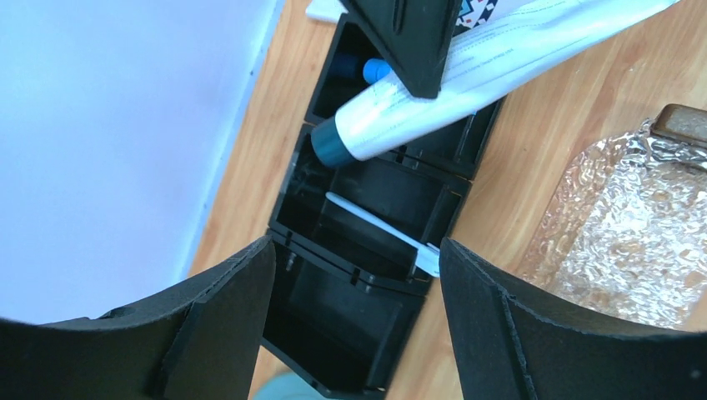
What's the distance from my viewpoint to the pale toothbrush at (x=375, y=220)?
=> 38.2cm
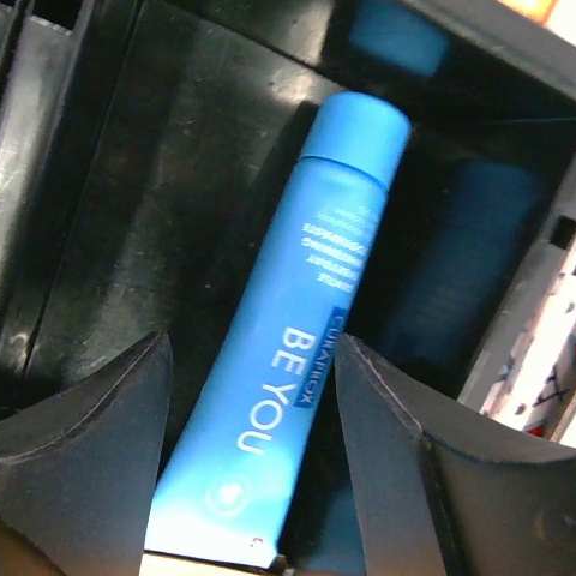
What's the distance from my viewpoint to the blue tube at (x=294, y=336)?
=> 14.9cm
